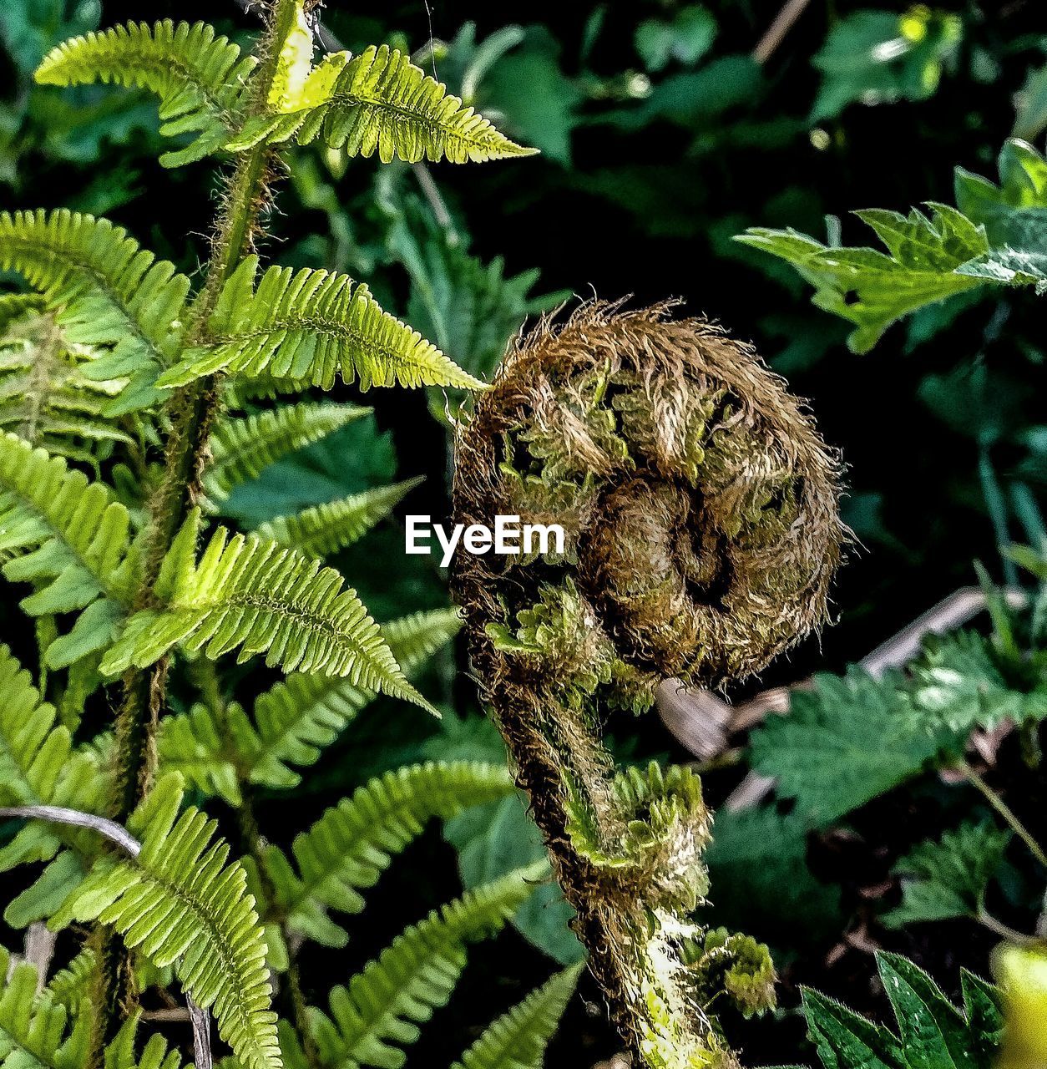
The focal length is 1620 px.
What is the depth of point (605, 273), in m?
0.304
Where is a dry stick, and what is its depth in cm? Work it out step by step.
Location: (780, 696)
Endpoints: (687, 747), (1020, 590)
Apparent size = sqrt((1020 - 687)^2 + (747 - 590)^2) = 368 px
Actual size ≈ 6.0 cm
Depth = focal length * actual size / apparent size = 1620 * 6.0 / 368 = 26.4 cm
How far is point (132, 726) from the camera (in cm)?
16.5
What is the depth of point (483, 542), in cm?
15.9
